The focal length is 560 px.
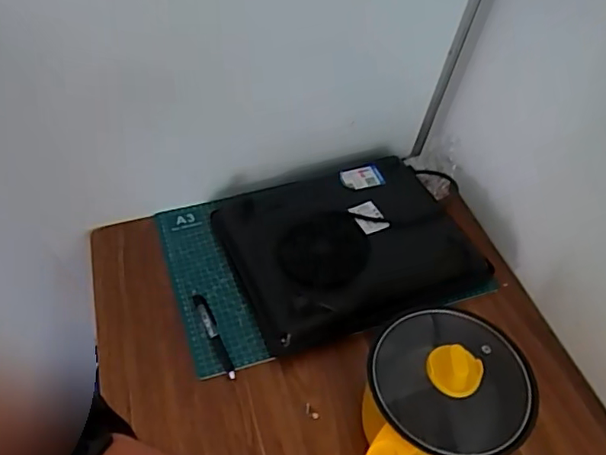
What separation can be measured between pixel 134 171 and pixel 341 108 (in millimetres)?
312

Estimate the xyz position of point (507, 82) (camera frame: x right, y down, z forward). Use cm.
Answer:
(33.6, -23.8, 92.6)

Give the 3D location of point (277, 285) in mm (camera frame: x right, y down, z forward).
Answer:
(-36, 81, 769)

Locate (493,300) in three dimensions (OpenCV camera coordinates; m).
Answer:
(0.270, 0.103, 0.799)

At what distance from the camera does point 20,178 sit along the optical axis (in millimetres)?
806

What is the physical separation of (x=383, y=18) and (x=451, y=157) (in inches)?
14.04

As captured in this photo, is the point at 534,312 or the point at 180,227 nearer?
the point at 534,312

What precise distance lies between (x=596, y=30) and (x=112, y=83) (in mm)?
762

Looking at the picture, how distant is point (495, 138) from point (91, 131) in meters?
0.68

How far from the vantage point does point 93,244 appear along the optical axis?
0.86 m

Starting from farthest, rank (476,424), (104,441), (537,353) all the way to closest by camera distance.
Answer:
(537,353), (476,424), (104,441)

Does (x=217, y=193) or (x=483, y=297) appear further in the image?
(x=217, y=193)

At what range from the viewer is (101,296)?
80.8 centimetres

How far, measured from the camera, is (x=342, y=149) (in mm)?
906

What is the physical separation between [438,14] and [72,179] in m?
0.56

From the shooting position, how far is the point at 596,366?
0.88 meters

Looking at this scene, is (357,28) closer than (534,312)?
Yes

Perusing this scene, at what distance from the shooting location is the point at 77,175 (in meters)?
0.81

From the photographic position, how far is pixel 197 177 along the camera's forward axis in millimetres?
827

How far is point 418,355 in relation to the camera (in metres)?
0.65

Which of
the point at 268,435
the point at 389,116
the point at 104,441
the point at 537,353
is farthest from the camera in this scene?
the point at 389,116

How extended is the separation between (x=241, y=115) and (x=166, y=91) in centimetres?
14.4

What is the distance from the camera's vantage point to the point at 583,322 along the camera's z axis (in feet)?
2.77
